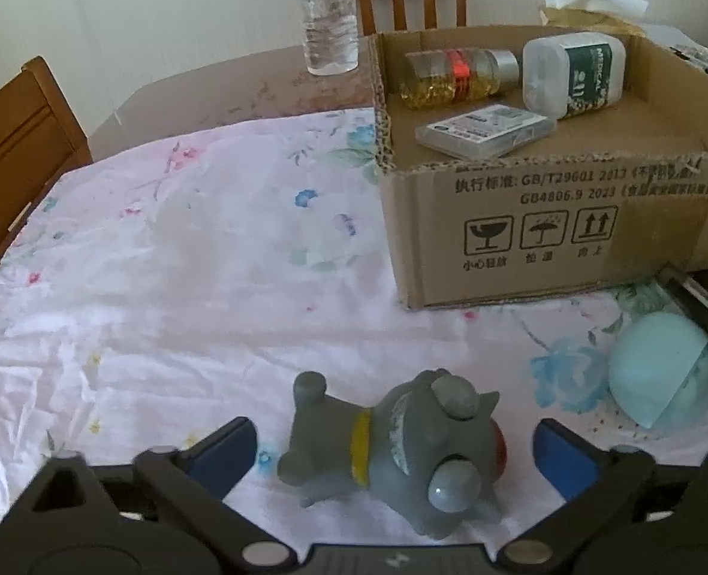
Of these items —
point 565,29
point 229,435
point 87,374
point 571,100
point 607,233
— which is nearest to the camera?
point 229,435

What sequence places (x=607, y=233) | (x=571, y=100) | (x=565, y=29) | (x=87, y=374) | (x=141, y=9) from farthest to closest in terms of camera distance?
(x=141, y=9)
(x=565, y=29)
(x=571, y=100)
(x=87, y=374)
(x=607, y=233)

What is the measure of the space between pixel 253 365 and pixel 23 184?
0.464m

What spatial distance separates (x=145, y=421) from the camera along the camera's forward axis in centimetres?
18.4

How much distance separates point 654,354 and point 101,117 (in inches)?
62.99

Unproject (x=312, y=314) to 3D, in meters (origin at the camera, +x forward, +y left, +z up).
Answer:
(0.216, 0.020, -0.013)

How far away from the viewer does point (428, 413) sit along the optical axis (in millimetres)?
124

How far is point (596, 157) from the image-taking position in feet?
0.481

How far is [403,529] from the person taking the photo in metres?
0.140

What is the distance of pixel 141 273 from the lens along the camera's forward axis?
10.10 inches

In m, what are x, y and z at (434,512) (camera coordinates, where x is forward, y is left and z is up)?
(0.121, -0.023, -0.068)

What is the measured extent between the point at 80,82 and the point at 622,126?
1519 mm

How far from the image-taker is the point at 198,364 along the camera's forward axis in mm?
203

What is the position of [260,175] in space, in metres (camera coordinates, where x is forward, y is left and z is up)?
(0.314, 0.069, 0.082)

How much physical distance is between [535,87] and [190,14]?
46.13 inches

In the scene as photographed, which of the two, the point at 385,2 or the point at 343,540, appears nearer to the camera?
the point at 343,540

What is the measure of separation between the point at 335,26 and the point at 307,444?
44.3 centimetres

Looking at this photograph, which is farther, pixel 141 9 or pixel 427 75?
pixel 141 9

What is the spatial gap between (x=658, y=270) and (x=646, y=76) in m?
0.246

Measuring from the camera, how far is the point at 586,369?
172 millimetres

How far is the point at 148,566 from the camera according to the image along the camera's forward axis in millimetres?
50

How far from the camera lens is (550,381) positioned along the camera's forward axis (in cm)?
17.1

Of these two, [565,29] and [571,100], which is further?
[565,29]
